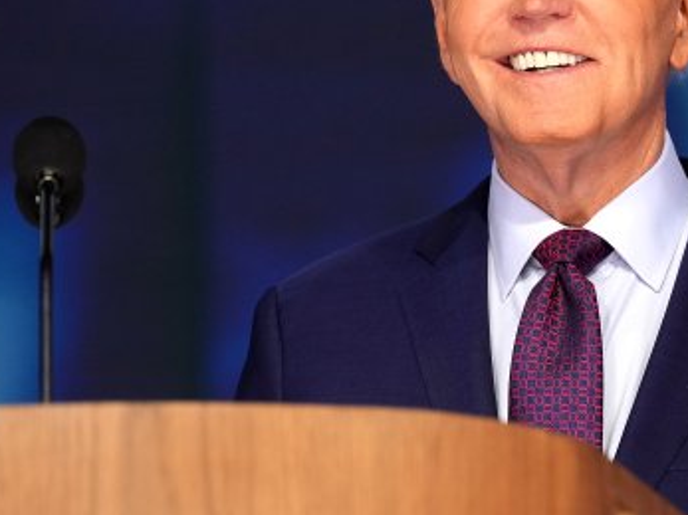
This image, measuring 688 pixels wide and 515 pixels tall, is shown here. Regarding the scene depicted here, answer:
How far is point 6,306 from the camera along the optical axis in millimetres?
8102

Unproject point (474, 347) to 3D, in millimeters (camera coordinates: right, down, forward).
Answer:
(125, 86, 5643)

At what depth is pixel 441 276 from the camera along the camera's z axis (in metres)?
5.84

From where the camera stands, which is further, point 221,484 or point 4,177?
point 4,177

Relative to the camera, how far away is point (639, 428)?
17.5 ft

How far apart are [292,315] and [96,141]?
90.4 inches

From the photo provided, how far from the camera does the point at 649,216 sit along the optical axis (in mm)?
5797

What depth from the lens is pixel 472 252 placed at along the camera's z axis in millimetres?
5878

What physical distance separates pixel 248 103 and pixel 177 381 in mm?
417

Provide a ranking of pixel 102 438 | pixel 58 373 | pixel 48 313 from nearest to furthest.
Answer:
pixel 102 438 < pixel 48 313 < pixel 58 373

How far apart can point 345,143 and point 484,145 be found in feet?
0.64

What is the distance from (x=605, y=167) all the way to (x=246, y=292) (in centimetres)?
234

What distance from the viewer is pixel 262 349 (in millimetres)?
5986

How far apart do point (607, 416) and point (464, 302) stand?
27 cm

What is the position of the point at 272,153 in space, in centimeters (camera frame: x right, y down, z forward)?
(-10, -14, 823)

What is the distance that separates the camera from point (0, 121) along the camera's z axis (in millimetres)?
8259

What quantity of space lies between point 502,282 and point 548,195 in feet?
0.33

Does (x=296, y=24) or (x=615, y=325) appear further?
(x=296, y=24)

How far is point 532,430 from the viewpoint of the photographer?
329 centimetres

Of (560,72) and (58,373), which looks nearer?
(560,72)

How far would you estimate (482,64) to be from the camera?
5835 millimetres

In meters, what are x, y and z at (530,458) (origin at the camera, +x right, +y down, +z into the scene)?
(0.10, 0.11, 3.28)

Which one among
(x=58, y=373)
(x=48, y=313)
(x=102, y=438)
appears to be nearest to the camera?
(x=102, y=438)
